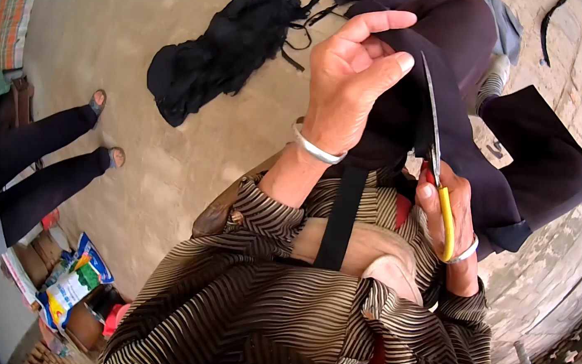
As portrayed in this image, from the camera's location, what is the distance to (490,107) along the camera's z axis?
46.7 cm

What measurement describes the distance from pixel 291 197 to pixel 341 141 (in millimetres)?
90

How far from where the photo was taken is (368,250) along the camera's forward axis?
291mm

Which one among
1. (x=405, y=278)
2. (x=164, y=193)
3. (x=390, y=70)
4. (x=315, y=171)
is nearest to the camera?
(x=390, y=70)

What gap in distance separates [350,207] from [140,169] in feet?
3.44

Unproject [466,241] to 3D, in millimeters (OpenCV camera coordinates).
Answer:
(191, 72, 229)

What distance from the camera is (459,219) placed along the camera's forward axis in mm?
225

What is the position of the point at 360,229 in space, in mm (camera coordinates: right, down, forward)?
(84, 60, 302)

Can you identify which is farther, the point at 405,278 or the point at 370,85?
the point at 405,278

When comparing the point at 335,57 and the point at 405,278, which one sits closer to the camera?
the point at 335,57

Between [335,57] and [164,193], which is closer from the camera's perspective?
[335,57]

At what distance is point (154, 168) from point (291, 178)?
971 millimetres

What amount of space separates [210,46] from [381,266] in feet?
2.36

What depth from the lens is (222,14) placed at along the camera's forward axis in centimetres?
62.9

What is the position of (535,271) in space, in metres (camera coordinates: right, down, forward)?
(1.197, 0.508, 0.775)

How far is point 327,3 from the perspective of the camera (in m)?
0.58

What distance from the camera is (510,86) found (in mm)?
522

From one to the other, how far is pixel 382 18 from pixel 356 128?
0.09m

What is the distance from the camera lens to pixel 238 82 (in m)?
0.71

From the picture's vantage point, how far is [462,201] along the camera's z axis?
22.2cm

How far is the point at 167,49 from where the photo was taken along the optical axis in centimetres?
71.7

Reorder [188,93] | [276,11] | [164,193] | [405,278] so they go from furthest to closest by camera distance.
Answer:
[164,193] > [188,93] > [276,11] > [405,278]

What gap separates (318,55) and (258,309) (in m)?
0.21
